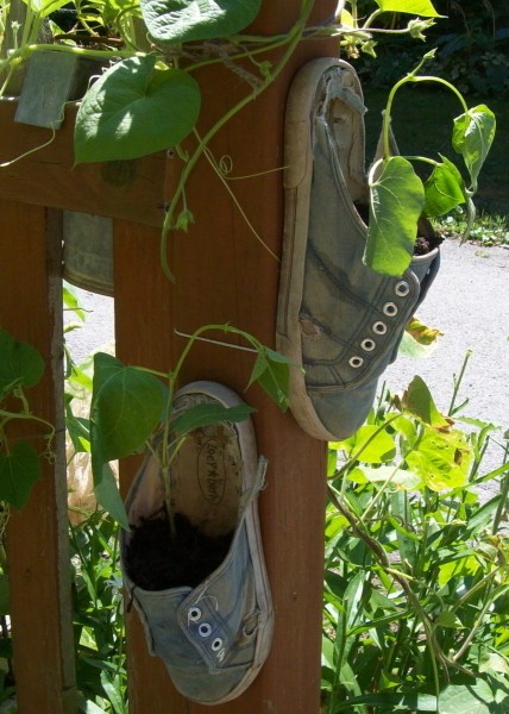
Q: Need the bigger of the worn denim shoe at (330, 258) and the sunlit leaf at (136, 111).
A. the sunlit leaf B. the worn denim shoe
A: B
Q: Verify: width of the worn denim shoe at (330, 258) > 0.09 m?
A. Yes B. No
A: A
Q: Quick check: width of the sunlit leaf at (136, 111)?
A. 0.360 m B. 0.062 m C. 0.111 m D. 0.200 m
A: B
Q: What distance separates the large heart-shaped leaf at (120, 421) from the camera?
A. 1.109 m B. 2.237 m C. 0.549 m D. 4.515 m
A: A
Q: how long the large heart-shaped leaf at (120, 421) in real life
A. 0.052 m B. 0.028 m C. 0.097 m D. 0.181 m
A: C
